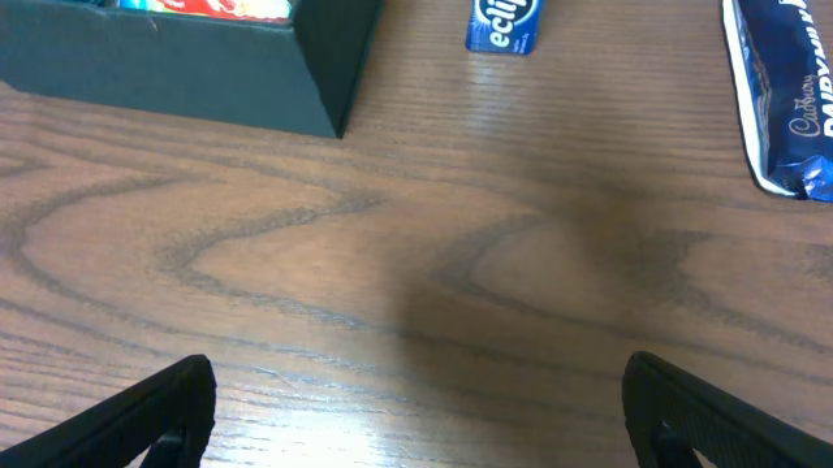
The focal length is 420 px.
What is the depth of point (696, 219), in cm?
20.2
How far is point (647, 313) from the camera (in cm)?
18.9
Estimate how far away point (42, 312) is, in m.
0.21
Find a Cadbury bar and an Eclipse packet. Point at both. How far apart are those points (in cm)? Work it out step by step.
Cadbury bar: pixel (781, 105), depth ~ 20.2 cm
Eclipse packet: pixel (503, 24), depth ~ 22.6 cm
Offset in the image plane ~ 13.9 cm
Depth offset = 22.6 - 20.2 = 2.4 cm
Total distance = sqrt(offset in the image plane**2 + depth offset**2) = sqrt(13.9**2 + 2.4**2) = 14.1 cm
